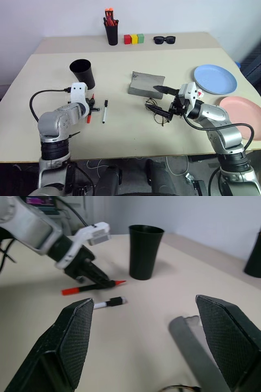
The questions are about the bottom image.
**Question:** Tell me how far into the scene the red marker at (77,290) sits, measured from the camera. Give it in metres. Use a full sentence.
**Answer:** The red marker at (77,290) sits 0.328 m from the camera.

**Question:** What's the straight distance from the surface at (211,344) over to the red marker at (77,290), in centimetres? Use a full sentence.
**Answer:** The straight-line distance between the surface at (211,344) and the red marker at (77,290) is 28.8 cm.

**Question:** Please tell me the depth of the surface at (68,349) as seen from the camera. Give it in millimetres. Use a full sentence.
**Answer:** The surface at (68,349) appears at a camera distance of 64 mm.

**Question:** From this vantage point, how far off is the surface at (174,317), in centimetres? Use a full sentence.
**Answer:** The surface at (174,317) has a depth from the camera of 28.9 cm.

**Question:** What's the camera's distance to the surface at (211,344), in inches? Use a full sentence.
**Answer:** The range from the camera to the surface at (211,344) is 3.3 in.

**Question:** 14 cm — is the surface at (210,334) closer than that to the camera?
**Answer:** yes

